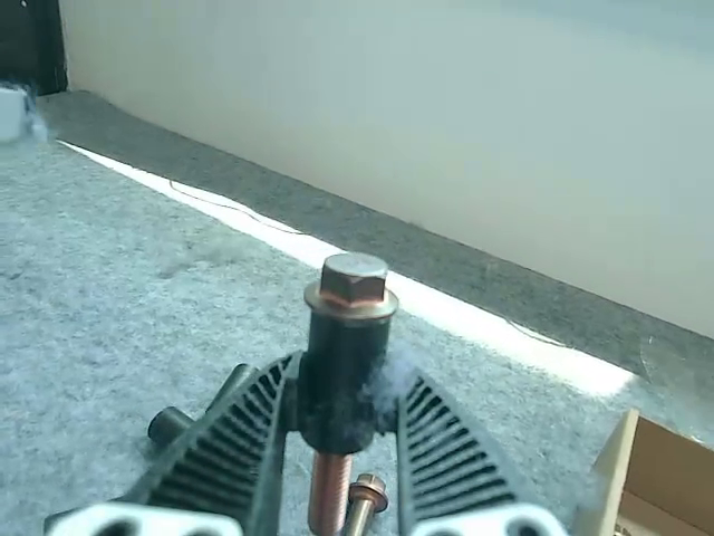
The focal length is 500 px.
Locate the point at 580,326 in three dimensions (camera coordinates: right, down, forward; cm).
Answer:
(17.0, 4.6, 40.6)

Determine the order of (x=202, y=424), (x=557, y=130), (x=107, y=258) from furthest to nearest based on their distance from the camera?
(x=557, y=130) → (x=107, y=258) → (x=202, y=424)

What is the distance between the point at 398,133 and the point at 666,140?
0.742ft

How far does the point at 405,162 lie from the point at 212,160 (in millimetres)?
223

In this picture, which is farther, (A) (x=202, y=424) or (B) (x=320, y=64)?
(B) (x=320, y=64)

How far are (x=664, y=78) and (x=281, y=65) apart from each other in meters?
0.35

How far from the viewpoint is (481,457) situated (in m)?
0.09

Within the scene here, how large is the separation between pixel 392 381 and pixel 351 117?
0.43m

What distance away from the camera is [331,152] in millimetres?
532

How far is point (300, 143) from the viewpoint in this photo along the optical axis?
0.55 metres

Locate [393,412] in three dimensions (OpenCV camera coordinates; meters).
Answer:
(0.005, 0.031, 0.109)

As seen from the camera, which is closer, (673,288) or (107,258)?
(107,258)

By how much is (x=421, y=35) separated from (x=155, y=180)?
288mm

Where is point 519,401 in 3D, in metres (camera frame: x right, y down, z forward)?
(0.095, 0.084, 0.319)

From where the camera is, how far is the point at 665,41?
1.190ft

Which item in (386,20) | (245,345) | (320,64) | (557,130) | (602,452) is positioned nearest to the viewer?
(602,452)

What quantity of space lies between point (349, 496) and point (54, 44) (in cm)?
70.6

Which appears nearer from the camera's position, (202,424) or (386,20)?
(202,424)

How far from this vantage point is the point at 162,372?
0.29m

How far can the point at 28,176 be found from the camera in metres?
0.46

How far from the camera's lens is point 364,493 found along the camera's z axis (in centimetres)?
23.1

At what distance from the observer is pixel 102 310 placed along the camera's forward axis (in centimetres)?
32.3

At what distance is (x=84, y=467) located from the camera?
23.1cm
